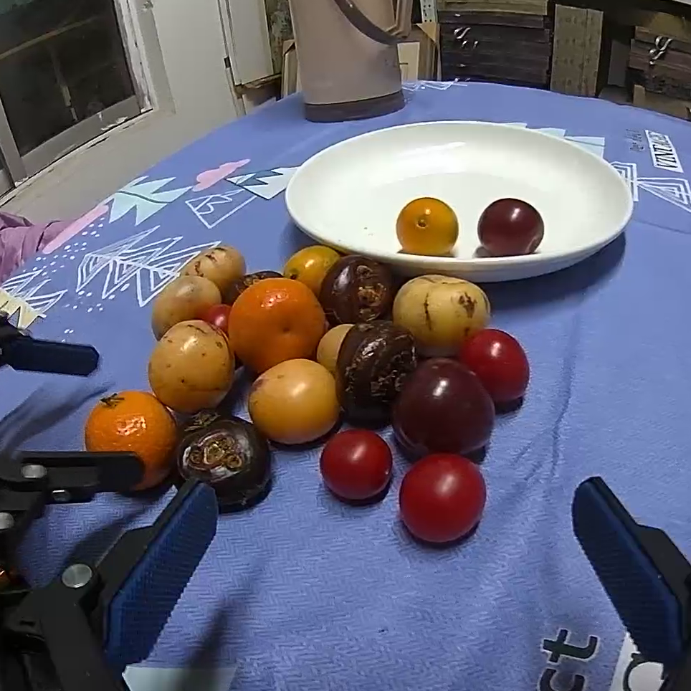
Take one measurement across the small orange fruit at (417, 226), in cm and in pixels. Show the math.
True size ≈ 3.7 cm
Endpoints: (395, 225), (458, 228)
Apparent size = sqrt((458 - 395)^2 + (228 - 225)^2) = 63 px
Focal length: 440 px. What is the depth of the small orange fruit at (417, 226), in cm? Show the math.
Distance from the camera = focal length * true size / apparent size = 440 * 3.7 / 63 = 25.8 cm
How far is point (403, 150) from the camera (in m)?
0.386
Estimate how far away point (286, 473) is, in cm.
17.8
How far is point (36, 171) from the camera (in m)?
0.924
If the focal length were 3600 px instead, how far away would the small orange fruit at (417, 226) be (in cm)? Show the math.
Distance from the camera = focal length * true size / apparent size = 3600 * 3.7 / 63 = 211.4 cm
